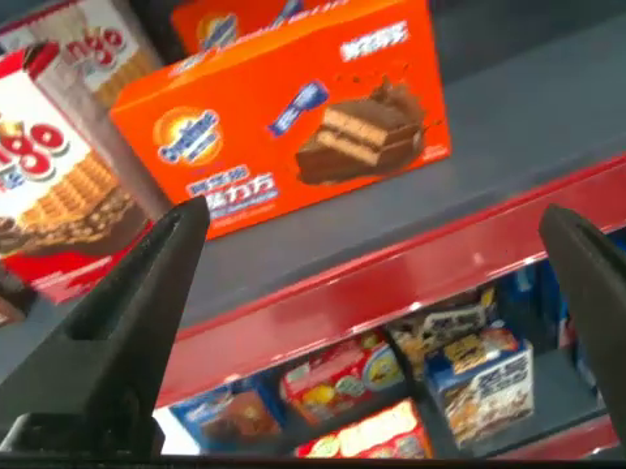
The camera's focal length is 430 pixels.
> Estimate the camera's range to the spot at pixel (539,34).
around 34.0 centimeters
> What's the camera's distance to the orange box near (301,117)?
around 24.1 centimeters
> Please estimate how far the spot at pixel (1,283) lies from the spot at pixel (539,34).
around 43.8 centimeters
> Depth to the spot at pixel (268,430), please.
around 56.0 centimeters
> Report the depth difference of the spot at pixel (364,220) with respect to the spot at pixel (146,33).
around -13.8 centimeters
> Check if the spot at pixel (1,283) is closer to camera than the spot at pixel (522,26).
yes
